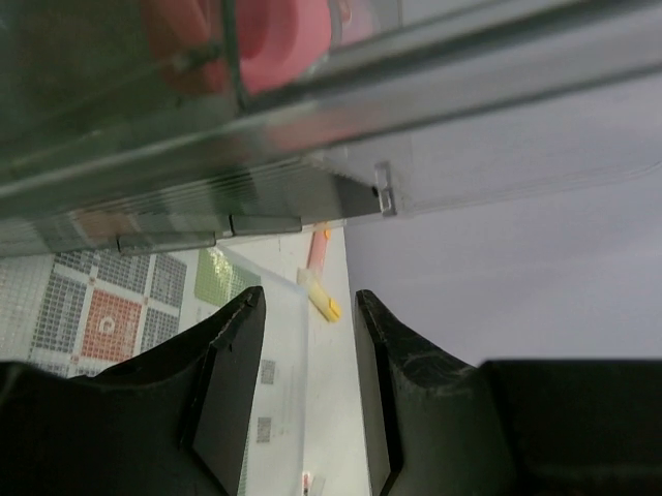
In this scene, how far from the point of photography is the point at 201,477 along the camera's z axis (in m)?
0.08

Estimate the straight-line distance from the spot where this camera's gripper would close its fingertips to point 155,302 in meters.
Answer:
0.14

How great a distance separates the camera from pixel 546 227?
0.69m

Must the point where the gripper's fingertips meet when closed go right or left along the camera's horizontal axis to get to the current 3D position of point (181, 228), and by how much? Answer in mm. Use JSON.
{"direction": "left", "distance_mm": 53}

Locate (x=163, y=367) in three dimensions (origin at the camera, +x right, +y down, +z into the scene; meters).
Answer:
(-0.030, 0.022, 0.077)

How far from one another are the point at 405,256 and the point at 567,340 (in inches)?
11.51

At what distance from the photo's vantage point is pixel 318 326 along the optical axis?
0.52m

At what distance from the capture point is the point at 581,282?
0.65 meters

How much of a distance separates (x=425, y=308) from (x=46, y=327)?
62.5cm

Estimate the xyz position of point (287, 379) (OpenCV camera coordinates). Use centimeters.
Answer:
(-3.3, 11.8, 37.4)

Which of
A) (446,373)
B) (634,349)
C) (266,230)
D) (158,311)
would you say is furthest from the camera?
(634,349)

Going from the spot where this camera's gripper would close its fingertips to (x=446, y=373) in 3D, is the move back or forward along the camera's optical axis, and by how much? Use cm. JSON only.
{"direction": "back", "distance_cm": 7.6}

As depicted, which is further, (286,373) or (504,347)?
(504,347)

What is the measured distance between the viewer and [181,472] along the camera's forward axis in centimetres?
7.1

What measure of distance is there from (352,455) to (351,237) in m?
0.38

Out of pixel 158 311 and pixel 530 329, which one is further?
pixel 530 329

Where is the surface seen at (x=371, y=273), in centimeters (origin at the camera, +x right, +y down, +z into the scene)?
(9.0, 4.0, 76.0)

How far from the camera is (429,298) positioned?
72.1 centimetres

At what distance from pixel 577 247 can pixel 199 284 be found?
0.63 m

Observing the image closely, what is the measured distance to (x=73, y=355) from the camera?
188 millimetres

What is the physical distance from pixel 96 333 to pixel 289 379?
0.21 metres

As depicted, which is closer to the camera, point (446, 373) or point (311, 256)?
point (446, 373)

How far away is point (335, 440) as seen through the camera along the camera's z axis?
516mm

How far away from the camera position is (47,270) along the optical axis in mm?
182

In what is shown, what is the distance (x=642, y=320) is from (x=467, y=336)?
0.26m

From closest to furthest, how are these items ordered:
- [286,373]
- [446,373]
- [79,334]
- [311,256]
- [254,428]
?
1. [446,373]
2. [79,334]
3. [254,428]
4. [286,373]
5. [311,256]

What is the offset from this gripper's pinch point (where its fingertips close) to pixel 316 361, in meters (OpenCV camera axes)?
(-0.004, 0.116, 0.344)
